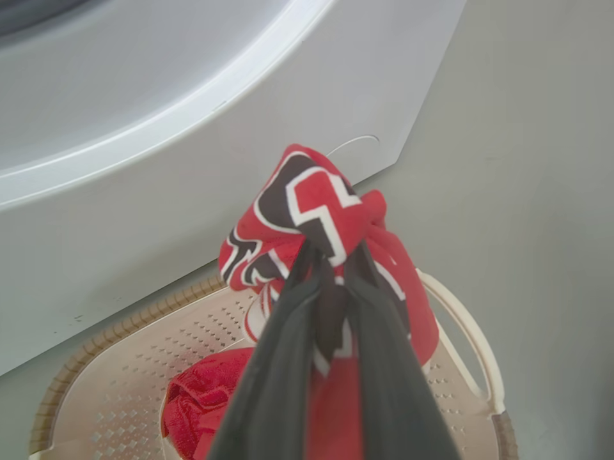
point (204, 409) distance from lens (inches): 11.5
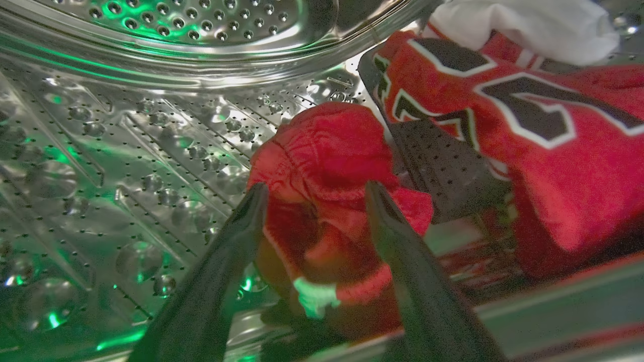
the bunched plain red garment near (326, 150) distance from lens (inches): 5.1
